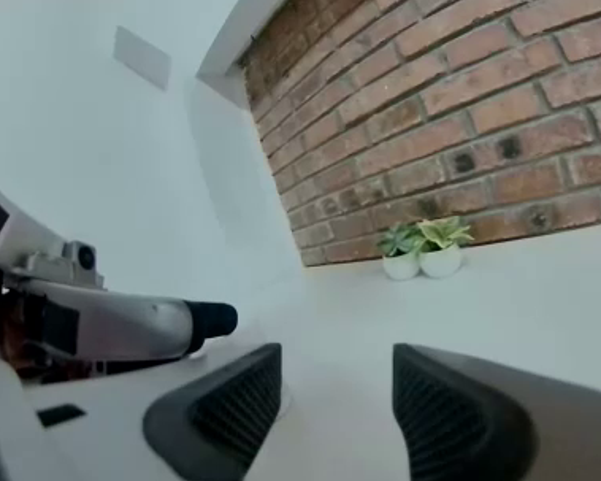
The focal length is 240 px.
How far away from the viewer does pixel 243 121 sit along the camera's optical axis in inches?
27.17

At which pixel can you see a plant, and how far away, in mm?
(424, 248), 302 mm

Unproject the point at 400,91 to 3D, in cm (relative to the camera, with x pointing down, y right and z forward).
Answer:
(-27.3, 17.6, 36.5)

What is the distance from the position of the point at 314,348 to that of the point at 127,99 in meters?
0.88

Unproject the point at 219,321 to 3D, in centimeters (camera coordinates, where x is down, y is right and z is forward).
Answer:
(6.0, -6.1, 17.3)

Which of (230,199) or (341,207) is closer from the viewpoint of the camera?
(341,207)

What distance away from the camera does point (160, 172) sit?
0.67 m

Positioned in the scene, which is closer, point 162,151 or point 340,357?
point 340,357

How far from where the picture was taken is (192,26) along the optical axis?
0.55 metres

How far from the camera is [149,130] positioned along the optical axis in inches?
25.93

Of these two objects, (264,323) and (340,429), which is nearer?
(340,429)

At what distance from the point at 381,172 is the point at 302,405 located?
0.41 metres

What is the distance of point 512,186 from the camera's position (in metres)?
0.28

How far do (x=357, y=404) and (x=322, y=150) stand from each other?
50.8 cm

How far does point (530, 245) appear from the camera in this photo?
25.6cm

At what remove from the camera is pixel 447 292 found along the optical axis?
262mm

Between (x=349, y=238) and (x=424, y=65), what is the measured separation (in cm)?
39.6

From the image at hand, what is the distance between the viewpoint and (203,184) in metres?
0.62
